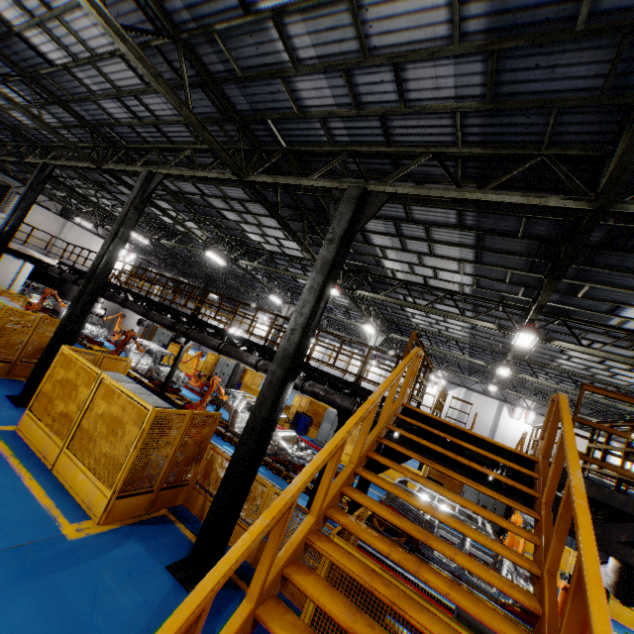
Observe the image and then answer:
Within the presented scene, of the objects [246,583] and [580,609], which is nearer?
[580,609]

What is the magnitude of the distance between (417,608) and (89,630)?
4.27 meters

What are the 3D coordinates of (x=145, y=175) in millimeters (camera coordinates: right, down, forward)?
(-5583, -4585, 10297)

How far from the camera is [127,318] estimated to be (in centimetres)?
2789

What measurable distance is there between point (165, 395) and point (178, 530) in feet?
32.1

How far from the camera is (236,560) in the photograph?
2.12 metres

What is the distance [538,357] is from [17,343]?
2246 cm

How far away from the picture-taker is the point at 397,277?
45.9 ft

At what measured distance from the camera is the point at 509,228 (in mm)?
7891

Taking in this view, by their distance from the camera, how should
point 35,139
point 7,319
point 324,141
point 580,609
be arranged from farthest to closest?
point 35,139 > point 7,319 > point 324,141 > point 580,609

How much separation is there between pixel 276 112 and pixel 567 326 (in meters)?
11.4

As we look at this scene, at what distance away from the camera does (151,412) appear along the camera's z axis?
6.16 metres

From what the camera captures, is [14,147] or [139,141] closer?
[139,141]

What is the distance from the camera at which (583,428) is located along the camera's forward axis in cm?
2681

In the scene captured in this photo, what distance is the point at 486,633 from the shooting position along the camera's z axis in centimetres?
353

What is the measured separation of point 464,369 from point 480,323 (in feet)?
59.4

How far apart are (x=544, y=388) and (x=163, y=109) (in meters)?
27.6

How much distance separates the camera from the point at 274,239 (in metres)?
15.4

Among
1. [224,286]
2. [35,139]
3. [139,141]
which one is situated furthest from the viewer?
[224,286]

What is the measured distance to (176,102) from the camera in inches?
257

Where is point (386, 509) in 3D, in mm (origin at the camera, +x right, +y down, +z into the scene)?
(801, 2210, 3637)

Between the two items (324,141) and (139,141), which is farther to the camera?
(139,141)

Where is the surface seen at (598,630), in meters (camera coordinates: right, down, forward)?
(1.73, 1.92, 1.95)
